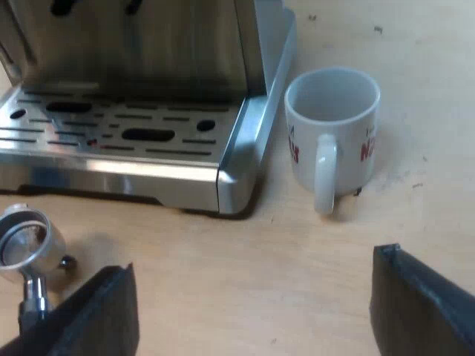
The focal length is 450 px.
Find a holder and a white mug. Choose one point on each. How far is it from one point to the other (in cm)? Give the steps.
Holder: at (25, 245), depth ≈ 39.2 cm
White mug: at (332, 126), depth ≈ 36.9 cm
Gap in the image plane ≈ 27.8 cm
Depth gap = 39.2 - 36.9 = 2.3 cm
Straight-line distance = √(gap in the image plane² + depth gap²) = √(27.8² + 2.3²) = 27.9 cm
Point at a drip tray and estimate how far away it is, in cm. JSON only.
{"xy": [119, 133], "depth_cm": 45.8}
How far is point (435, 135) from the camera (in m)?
0.473
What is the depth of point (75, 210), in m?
0.474
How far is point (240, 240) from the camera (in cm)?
41.8
